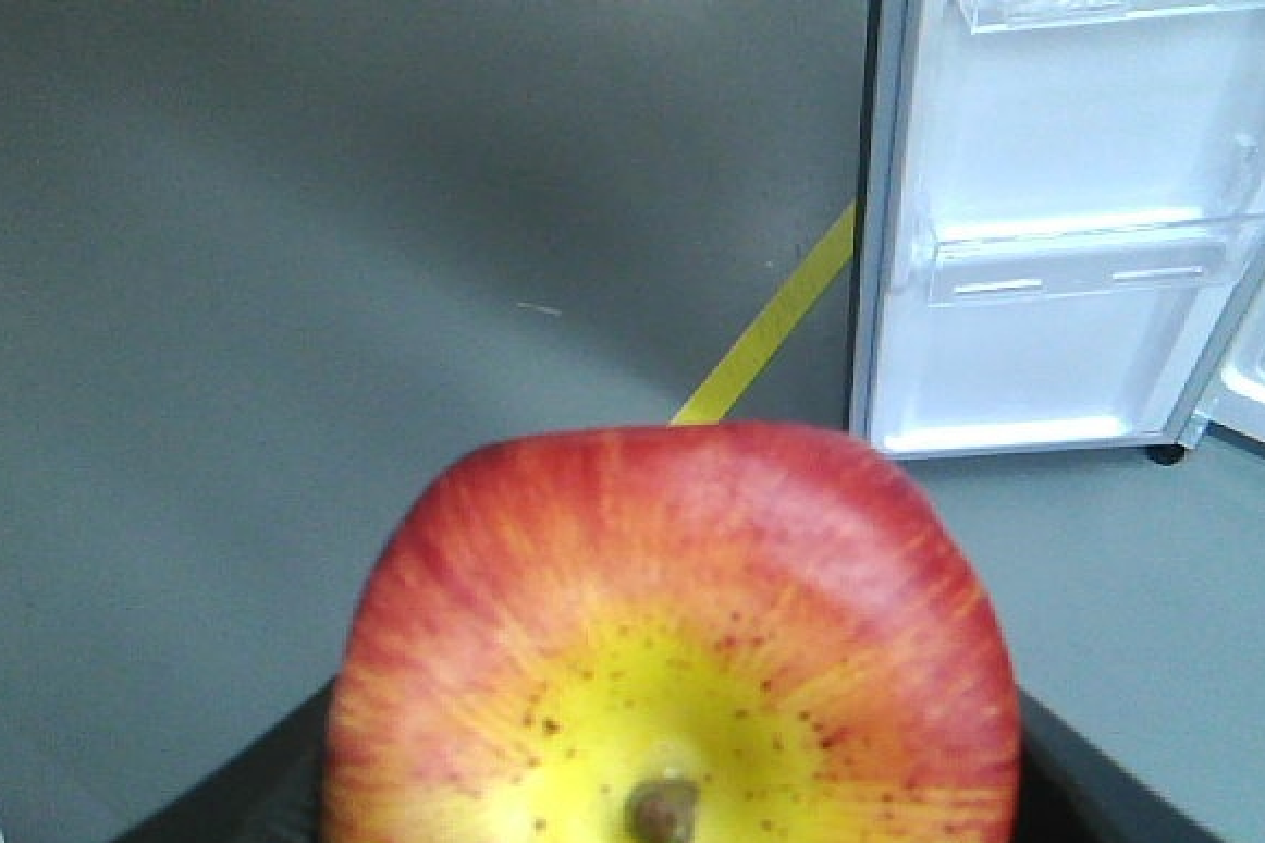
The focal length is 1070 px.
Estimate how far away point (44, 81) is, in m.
1.981
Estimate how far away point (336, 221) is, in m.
1.685
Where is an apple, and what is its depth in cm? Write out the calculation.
Location: (671, 756)
Opposite edges: (329, 734), (1017, 734)
Size in pixels = 1017 - 329 = 688 px
Real size ≈ 6.3 cm
Depth = focal length × real size / size in pixels = 1070 × 6.3 / 688 = 9.8 cm
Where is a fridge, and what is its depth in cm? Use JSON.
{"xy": [1122, 216], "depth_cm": 94.6}
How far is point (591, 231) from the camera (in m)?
1.616
